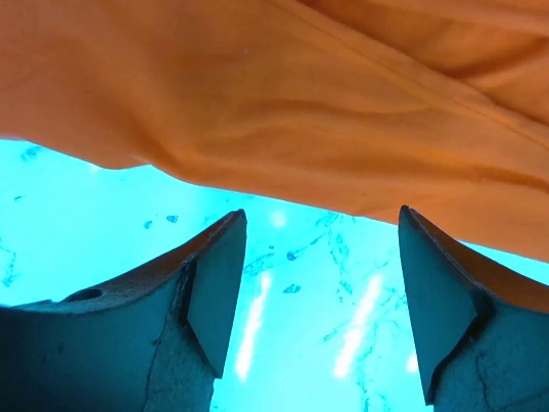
Looking down the gripper's axis, the fingertips are behind the orange cloth at (x=447, y=69) by 8.5 cm.
To grasp the orange cloth at (x=447, y=69), the jaws have to slide right.
